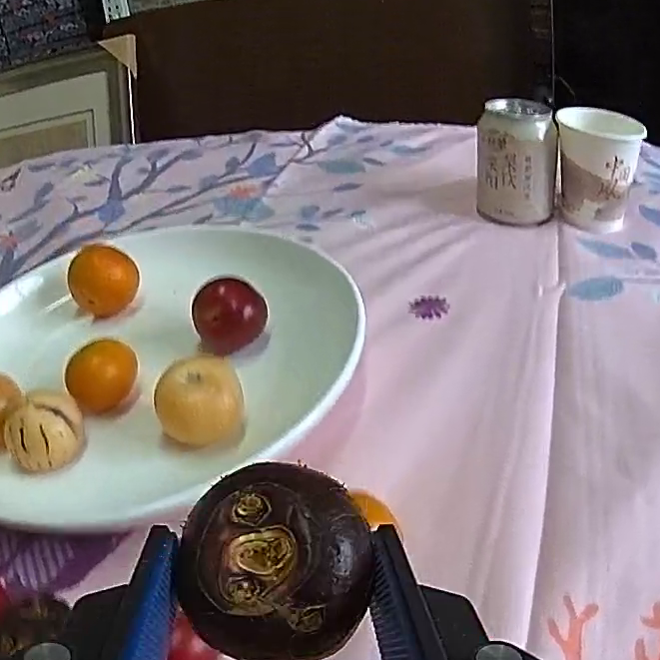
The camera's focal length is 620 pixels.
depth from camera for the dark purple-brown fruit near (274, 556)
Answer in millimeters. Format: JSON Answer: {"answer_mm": 107}
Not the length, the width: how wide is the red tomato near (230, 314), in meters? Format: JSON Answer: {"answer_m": 0.039}
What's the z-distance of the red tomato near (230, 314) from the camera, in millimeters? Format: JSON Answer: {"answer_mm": 322}
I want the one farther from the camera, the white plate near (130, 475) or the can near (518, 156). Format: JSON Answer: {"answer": "can"}
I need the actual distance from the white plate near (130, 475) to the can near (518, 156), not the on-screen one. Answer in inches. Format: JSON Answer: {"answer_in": 13.8}
